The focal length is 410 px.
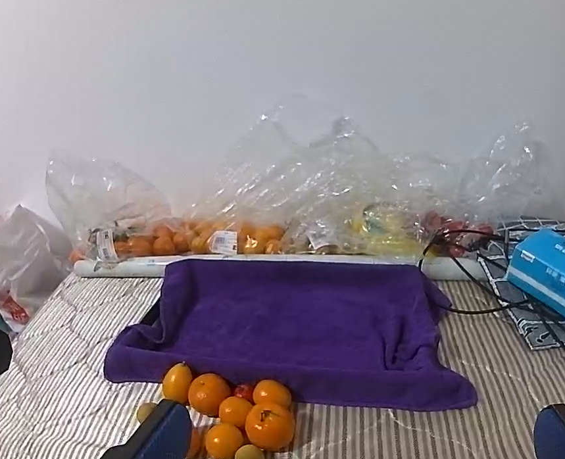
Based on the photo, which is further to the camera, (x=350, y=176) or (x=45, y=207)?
(x=45, y=207)

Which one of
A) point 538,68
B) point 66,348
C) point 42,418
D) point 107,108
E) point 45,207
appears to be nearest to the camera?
point 42,418

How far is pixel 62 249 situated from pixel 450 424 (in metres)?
0.826

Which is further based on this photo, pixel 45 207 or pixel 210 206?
pixel 45 207

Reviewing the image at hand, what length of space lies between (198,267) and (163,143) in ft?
0.877

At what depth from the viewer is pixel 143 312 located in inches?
21.65

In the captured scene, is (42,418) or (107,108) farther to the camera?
(107,108)

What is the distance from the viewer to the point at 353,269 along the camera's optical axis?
1.733 ft

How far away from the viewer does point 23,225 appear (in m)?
0.679

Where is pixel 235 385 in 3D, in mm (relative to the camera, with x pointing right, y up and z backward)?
(-50, -150, -378)

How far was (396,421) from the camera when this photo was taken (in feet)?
1.074

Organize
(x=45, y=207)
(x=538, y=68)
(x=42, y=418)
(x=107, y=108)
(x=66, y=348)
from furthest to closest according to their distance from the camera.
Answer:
(x=45, y=207) > (x=107, y=108) > (x=538, y=68) > (x=66, y=348) > (x=42, y=418)

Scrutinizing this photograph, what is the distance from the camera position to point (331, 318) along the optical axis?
478 mm

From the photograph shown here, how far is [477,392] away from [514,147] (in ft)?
1.329

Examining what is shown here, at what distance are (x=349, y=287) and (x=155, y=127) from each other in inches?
17.86

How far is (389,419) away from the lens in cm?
33.2

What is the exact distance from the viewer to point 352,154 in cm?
63.9

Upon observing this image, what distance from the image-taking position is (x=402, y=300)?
48.2 centimetres

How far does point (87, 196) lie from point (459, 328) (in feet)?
1.777

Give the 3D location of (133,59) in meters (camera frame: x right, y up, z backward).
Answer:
(-0.279, 0.311, -0.659)

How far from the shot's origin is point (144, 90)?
26.74 inches

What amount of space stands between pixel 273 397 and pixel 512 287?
33.6 cm

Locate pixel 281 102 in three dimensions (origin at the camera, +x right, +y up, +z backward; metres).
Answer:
(-0.007, 0.212, -0.655)
